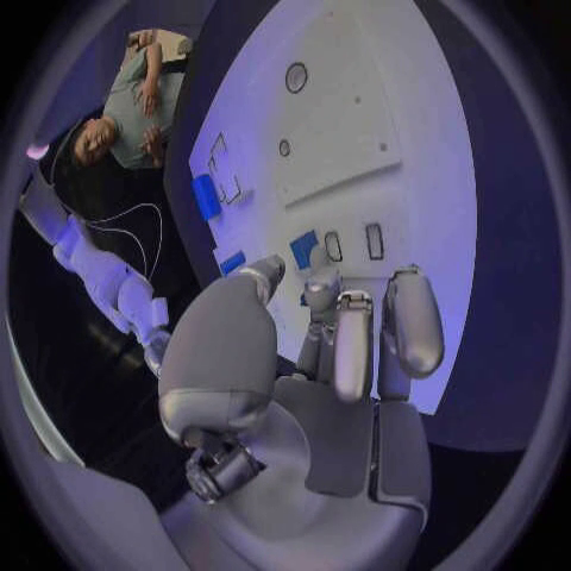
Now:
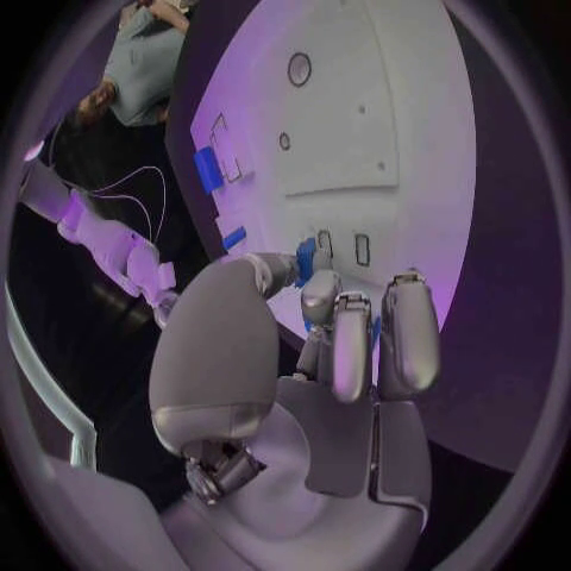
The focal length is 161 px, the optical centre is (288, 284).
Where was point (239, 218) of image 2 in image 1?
[237, 242]
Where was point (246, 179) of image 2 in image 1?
[245, 199]
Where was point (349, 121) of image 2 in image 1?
[346, 114]
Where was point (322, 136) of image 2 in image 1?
[322, 133]
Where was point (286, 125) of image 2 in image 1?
[285, 132]
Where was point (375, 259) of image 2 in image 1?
[387, 249]
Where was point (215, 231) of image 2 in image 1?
[212, 263]
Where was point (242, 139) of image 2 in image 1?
[240, 157]
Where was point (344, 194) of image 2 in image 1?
[347, 188]
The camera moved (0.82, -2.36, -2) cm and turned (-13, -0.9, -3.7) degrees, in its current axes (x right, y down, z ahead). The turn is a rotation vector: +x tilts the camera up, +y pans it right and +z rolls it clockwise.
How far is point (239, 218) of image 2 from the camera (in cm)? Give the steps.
Same point in image 1: (237, 242)
Lens distortion: too large to triangulate
Depth by eye ≈ 24.6 cm
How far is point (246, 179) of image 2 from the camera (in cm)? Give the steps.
Same point in image 1: (245, 199)
Lens distortion: too large to triangulate
Depth by eye ≈ 18.9 cm
